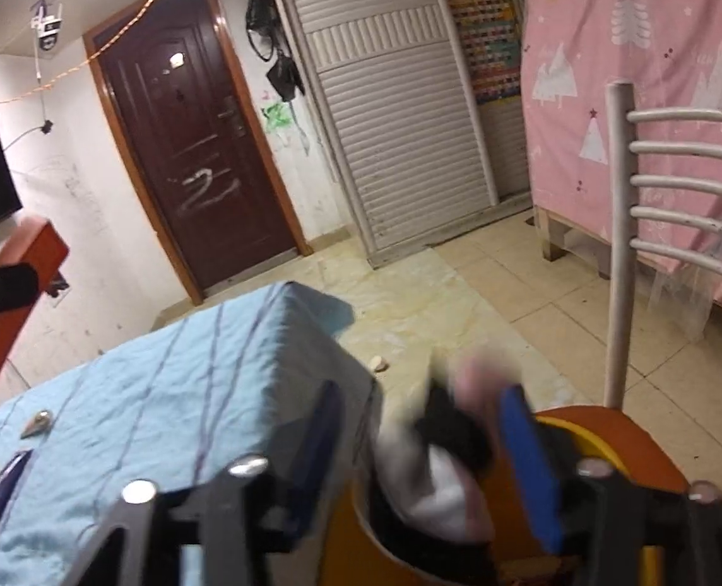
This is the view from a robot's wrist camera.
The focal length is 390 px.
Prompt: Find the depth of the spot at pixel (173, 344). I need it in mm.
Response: 324mm, roughly.

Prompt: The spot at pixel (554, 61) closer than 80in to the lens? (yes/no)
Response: yes

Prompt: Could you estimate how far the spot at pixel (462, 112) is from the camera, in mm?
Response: Maybe 1765mm.

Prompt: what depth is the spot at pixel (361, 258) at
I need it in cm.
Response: It's about 220.5cm away.

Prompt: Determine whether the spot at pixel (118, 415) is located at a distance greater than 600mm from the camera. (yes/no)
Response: no

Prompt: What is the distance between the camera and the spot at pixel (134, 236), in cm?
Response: About 225.1cm.

